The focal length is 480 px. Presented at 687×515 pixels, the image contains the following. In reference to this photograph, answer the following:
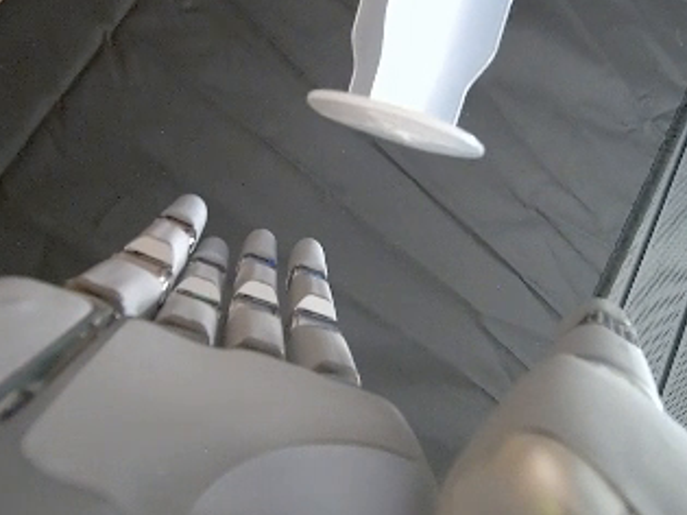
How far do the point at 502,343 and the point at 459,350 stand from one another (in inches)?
3.16

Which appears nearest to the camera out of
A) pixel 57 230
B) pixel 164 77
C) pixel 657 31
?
pixel 57 230

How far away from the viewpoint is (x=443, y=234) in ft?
2.211

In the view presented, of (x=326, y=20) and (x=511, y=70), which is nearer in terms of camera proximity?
(x=326, y=20)

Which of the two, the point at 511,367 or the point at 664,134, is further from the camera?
the point at 664,134

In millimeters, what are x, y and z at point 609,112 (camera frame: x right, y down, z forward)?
(442, -225, 824)

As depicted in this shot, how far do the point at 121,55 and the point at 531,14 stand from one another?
593 millimetres

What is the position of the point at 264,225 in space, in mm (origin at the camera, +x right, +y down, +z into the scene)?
(-92, -34, 557)

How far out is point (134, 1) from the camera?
486mm

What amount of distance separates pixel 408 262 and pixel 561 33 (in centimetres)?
43.5

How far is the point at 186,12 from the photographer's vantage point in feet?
1.675

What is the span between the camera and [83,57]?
467 millimetres

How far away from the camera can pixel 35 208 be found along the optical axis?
1.490 feet

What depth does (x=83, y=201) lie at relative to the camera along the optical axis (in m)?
0.472

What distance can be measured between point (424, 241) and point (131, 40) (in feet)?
1.362

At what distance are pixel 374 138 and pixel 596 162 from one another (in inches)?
16.58

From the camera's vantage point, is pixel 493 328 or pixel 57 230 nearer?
pixel 57 230

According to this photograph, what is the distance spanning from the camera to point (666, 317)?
1519 millimetres

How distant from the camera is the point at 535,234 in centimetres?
75.4

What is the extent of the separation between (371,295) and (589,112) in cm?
48.3

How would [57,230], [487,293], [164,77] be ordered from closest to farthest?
[57,230] → [164,77] → [487,293]

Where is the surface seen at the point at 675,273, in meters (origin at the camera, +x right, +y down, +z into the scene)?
(1.037, 0.045, 1.576)

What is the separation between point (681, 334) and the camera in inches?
57.65
